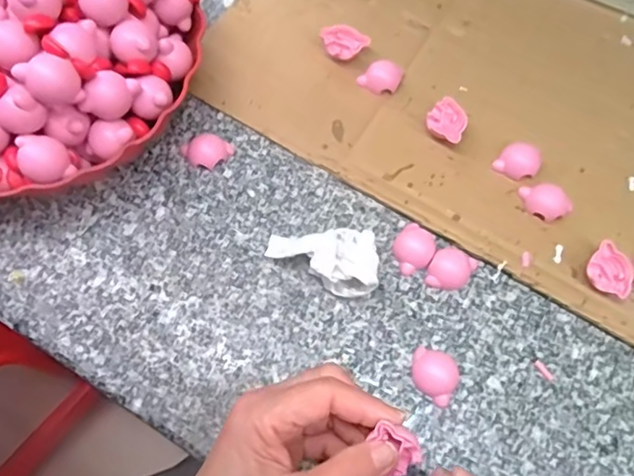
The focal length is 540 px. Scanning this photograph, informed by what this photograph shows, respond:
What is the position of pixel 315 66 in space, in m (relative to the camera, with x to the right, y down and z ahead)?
(-0.001, -0.135, 0.427)

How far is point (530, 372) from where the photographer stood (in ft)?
1.164

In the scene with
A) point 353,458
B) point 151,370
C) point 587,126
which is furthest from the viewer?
point 587,126

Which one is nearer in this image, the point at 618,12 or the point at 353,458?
the point at 353,458

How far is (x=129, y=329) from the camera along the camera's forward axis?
13.90 inches

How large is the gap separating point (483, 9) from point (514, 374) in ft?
0.983

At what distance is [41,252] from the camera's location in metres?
0.369

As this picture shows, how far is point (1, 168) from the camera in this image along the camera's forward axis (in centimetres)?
34.1

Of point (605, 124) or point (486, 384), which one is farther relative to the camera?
point (605, 124)

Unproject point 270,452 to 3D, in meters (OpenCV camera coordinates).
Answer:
(-0.022, 0.103, 0.260)

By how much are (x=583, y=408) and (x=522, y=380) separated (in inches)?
1.62

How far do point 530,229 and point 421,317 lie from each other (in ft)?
0.333

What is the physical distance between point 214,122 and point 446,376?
0.808 ft

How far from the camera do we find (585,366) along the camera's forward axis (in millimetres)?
358

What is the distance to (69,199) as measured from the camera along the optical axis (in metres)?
0.383

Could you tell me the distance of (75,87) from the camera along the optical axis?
32.3 cm

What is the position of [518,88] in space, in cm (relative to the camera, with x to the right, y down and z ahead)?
(15.9, -11.8, 42.8)

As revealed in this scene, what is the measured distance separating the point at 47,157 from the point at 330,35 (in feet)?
0.730

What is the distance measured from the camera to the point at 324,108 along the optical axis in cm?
41.3

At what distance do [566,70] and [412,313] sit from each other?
0.241 m

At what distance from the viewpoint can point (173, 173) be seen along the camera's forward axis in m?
0.394

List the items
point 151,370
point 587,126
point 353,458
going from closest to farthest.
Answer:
1. point 353,458
2. point 151,370
3. point 587,126

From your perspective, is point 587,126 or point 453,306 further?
point 587,126
